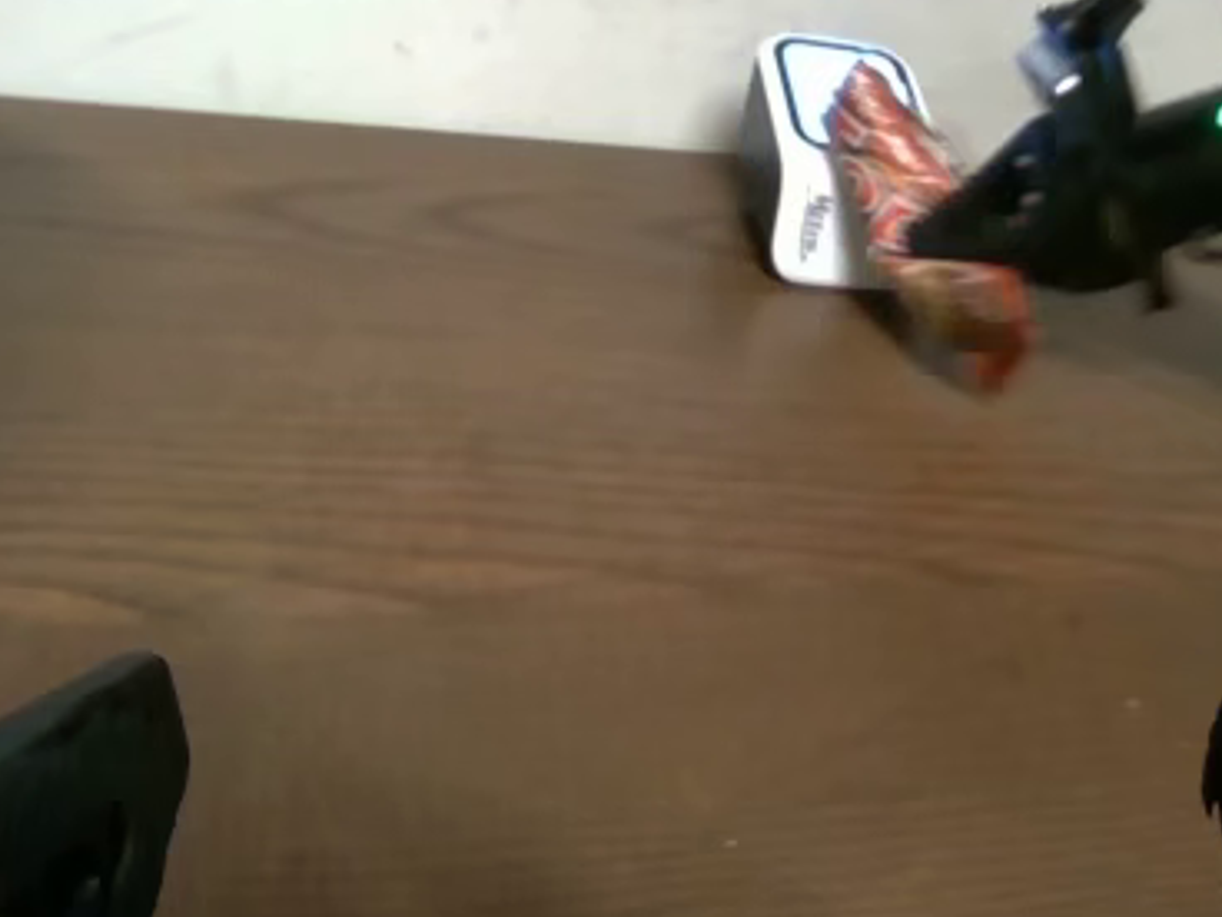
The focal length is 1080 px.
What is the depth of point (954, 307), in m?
0.459
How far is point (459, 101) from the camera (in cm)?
58.9
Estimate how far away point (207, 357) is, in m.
0.396
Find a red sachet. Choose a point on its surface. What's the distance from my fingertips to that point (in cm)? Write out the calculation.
Where the fingertips would meet: at (682, 720), depth ≈ 9.5 cm
Red sachet: at (967, 304), depth ≈ 45.6 cm
Ahead = object depth − fingertip depth = 45.6 − 9.5 = 36.1 cm
Right of the fingertips ≈ 11.7 cm
Down from the fingertips ≈ -4.8 cm
Total distance = √(ahead² + right² + down²) = √(36.1² + 11.7² + (-4.8)²) = 38.3 cm
